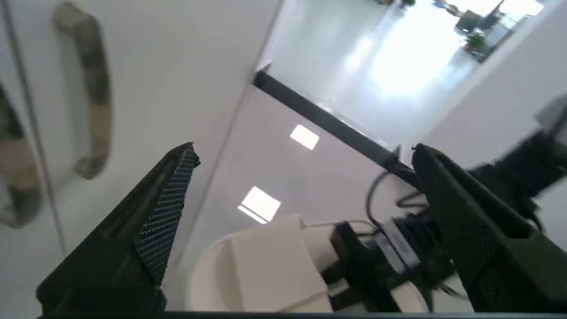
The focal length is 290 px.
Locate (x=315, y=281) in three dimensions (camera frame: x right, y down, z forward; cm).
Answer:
(3.1, 10.7, 26.4)

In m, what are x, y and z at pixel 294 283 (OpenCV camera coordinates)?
(0.011, 0.107, 0.261)

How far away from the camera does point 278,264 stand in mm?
271

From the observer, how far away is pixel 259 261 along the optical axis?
271 mm

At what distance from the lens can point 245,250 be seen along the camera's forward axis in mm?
278

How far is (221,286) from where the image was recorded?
263 millimetres

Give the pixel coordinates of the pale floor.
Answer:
(301, 137)

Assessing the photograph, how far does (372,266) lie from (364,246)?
0.072 feet

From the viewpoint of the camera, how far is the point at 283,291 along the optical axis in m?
0.257

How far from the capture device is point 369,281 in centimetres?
27.7

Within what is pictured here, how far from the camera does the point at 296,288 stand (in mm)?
259

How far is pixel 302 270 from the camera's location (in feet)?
0.881
